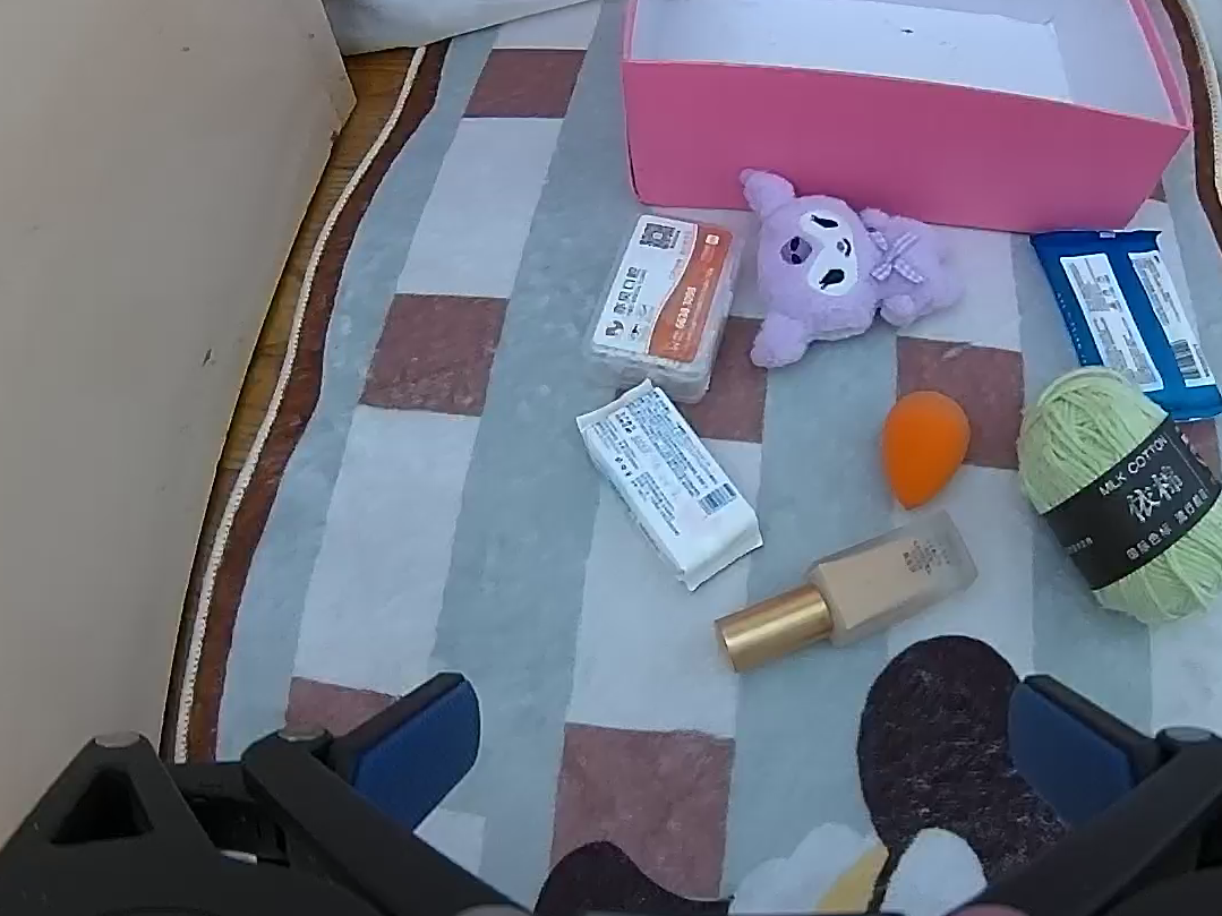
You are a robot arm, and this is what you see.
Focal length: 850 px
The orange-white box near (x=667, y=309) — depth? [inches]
15.2 inches
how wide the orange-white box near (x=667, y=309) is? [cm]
5.8 centimeters
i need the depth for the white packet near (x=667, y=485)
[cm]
36.5 centimeters
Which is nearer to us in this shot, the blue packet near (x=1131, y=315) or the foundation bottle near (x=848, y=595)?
the foundation bottle
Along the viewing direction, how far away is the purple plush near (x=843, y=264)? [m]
0.398 meters
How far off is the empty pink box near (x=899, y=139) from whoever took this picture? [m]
0.386 meters
